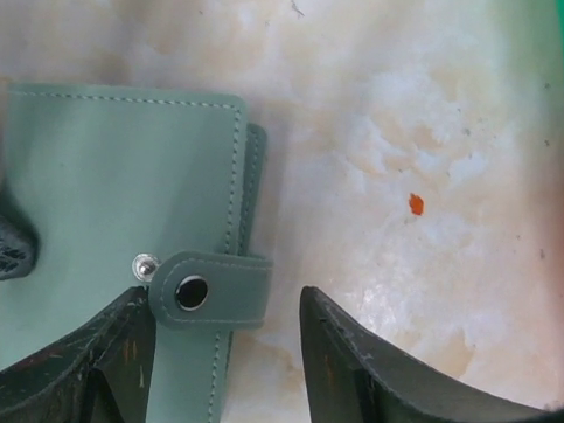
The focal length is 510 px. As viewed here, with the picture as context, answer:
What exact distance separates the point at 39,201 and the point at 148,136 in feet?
0.131

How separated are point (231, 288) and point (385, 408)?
0.256ft

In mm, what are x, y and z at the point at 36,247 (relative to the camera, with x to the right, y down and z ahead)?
(-75, 11, 147)

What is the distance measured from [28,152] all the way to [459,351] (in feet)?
0.501

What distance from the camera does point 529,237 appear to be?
0.173m

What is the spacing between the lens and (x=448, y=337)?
6.83 inches

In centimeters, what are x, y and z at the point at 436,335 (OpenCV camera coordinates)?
(5.1, 4.2, 17.3)

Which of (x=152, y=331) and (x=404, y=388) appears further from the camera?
(x=152, y=331)

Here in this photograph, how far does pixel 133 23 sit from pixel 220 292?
0.299 ft

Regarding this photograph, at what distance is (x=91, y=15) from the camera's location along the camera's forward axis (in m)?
0.160

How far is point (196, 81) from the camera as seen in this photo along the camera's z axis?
16.3 centimetres

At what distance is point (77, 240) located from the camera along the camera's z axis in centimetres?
14.6

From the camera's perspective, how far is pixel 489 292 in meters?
0.173

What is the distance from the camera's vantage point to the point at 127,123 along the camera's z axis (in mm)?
140

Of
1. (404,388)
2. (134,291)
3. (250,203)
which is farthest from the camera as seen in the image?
(250,203)

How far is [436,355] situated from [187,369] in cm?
8.4

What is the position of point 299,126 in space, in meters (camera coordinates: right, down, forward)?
(0.005, -0.027, 0.166)

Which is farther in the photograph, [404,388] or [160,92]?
[160,92]

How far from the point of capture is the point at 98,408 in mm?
82

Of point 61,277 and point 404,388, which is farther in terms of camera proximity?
point 61,277

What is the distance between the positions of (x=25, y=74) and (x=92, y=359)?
11.4 cm

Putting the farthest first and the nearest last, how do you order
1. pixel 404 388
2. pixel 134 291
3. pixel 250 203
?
1. pixel 250 203
2. pixel 134 291
3. pixel 404 388

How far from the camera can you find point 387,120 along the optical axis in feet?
0.549
